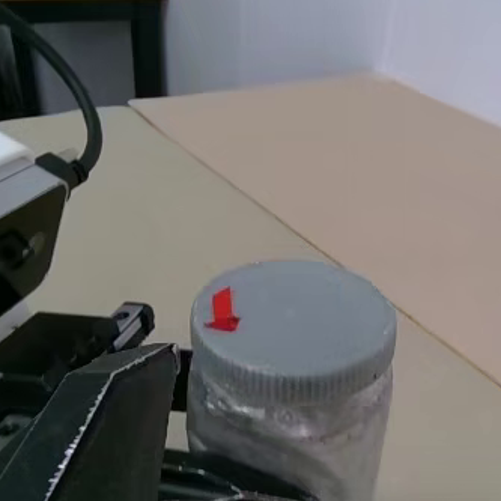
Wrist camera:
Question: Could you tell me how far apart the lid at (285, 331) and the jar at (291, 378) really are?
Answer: 14 millimeters.

